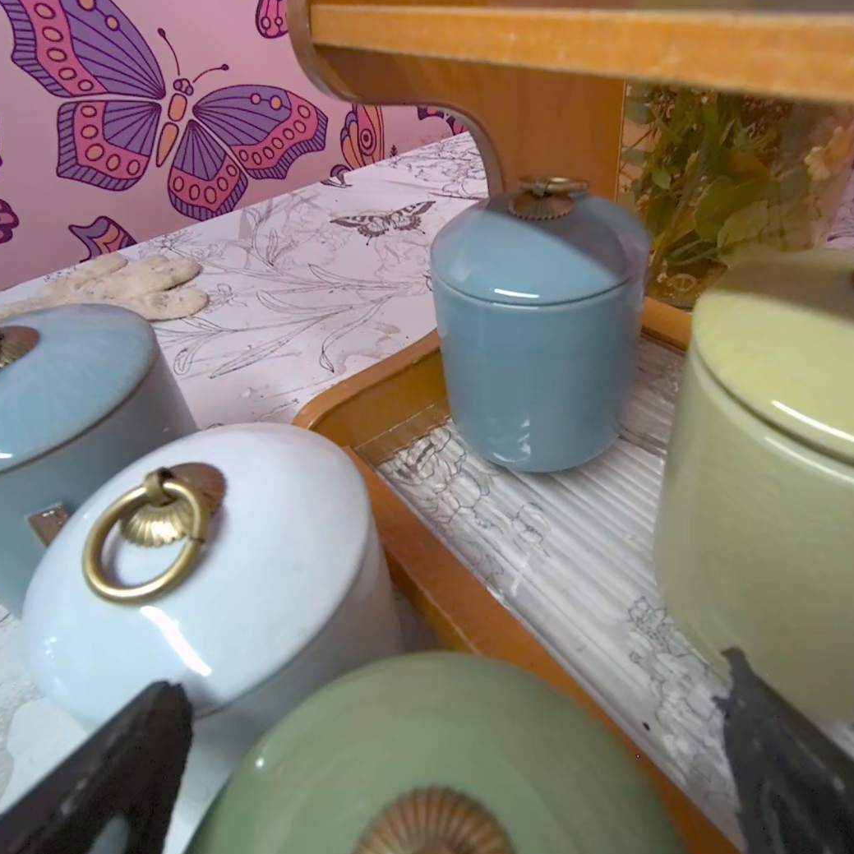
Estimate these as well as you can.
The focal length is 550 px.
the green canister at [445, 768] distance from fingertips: 0.015 meters
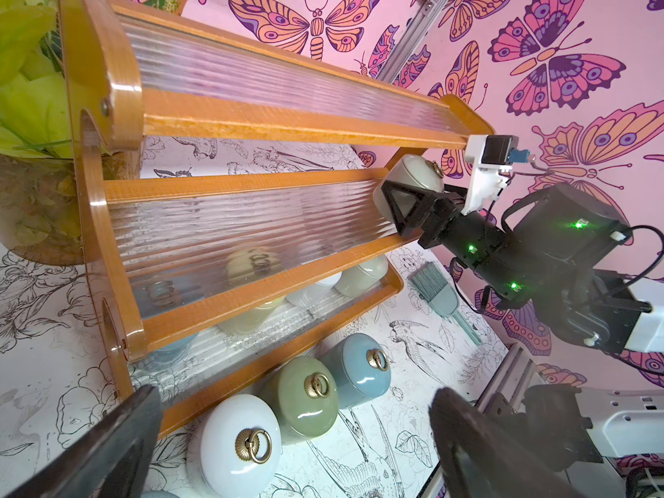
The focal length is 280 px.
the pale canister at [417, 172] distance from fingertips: 0.360 meters
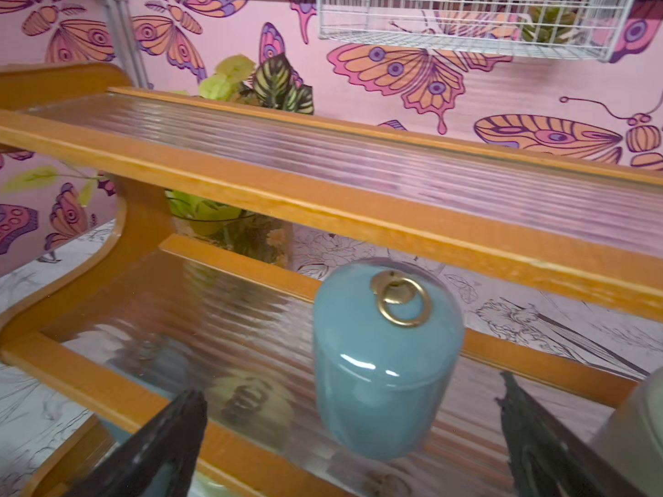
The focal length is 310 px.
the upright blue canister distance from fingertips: 0.042 meters
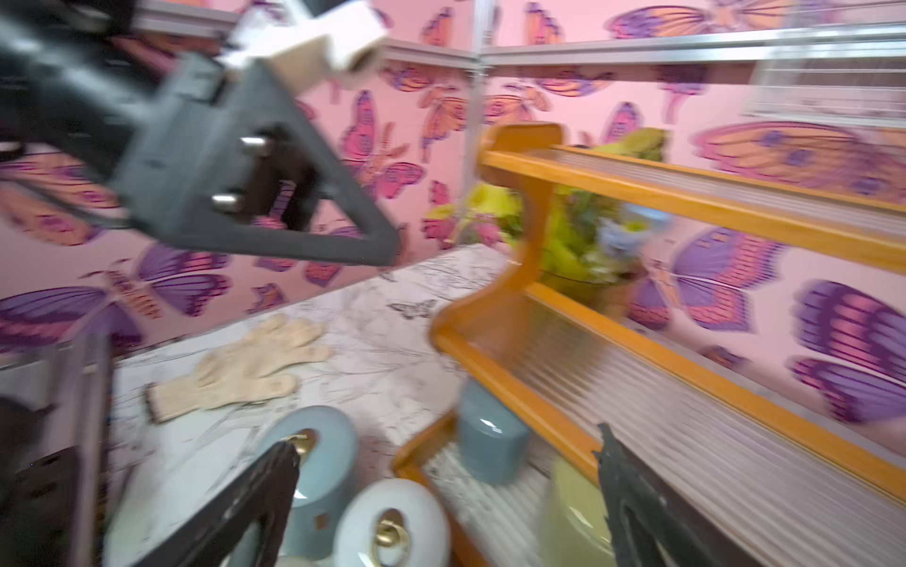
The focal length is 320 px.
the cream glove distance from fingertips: 0.437 meters
